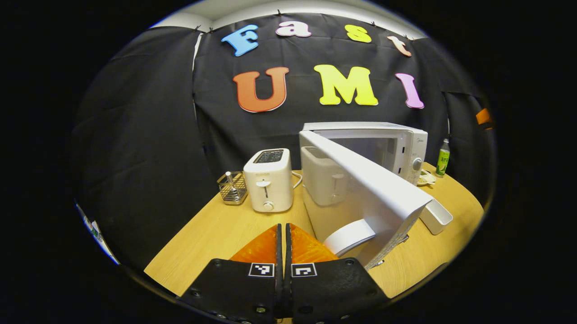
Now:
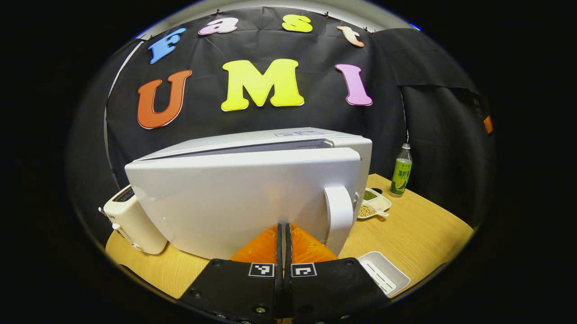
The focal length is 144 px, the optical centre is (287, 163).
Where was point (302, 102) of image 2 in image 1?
[376, 103]
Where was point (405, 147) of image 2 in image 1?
[446, 141]
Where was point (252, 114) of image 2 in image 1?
[342, 109]
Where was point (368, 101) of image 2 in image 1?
[421, 105]
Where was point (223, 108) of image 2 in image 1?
[321, 102]
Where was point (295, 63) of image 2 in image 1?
[368, 71]
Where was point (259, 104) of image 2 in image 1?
[348, 102]
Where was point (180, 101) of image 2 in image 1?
[284, 93]
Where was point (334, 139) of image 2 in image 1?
[411, 130]
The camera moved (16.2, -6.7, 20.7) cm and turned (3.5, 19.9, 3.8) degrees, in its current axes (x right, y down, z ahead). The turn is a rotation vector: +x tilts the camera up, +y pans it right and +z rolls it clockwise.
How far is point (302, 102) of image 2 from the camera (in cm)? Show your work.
Match in image 1: (376, 103)
Lens distortion: too large to triangulate
Estimated depth ≈ 56.2 cm
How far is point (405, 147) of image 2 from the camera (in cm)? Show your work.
Match in image 1: (446, 141)
Lens distortion: too large to triangulate
Estimated depth ≈ 33.3 cm
